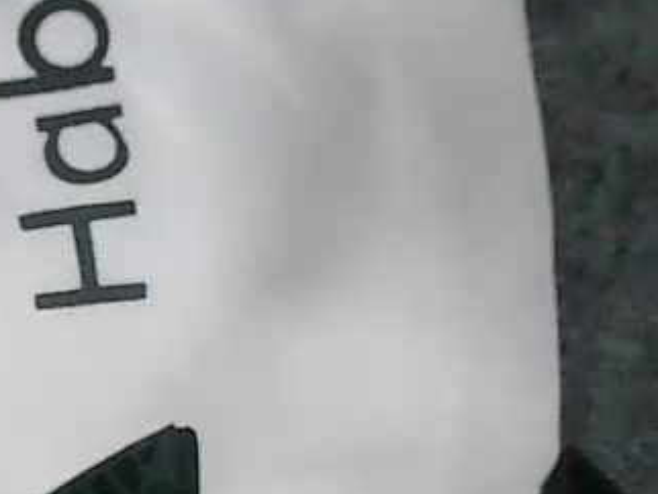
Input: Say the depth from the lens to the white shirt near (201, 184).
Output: Around 14.2 centimeters.
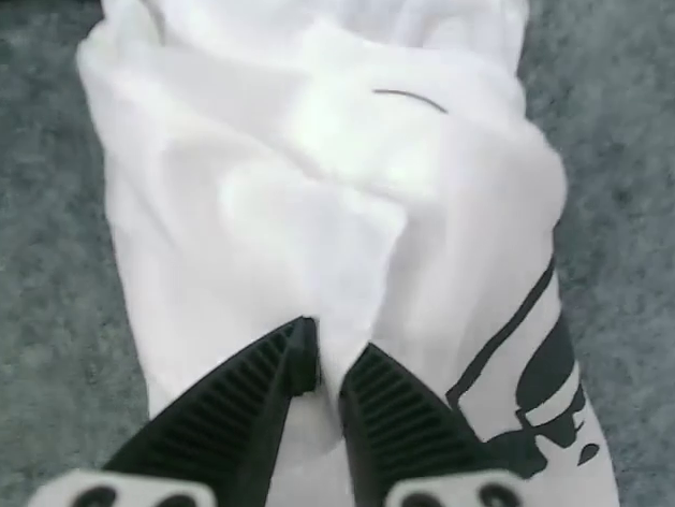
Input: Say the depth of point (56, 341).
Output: Around 14.0 centimeters.
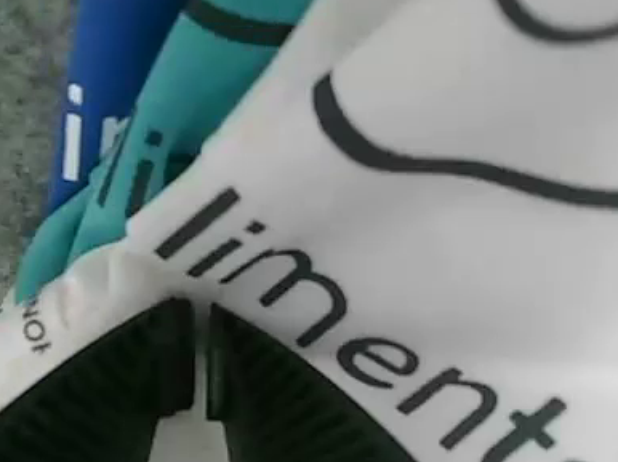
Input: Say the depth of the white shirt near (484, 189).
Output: Around 11.1 centimeters.
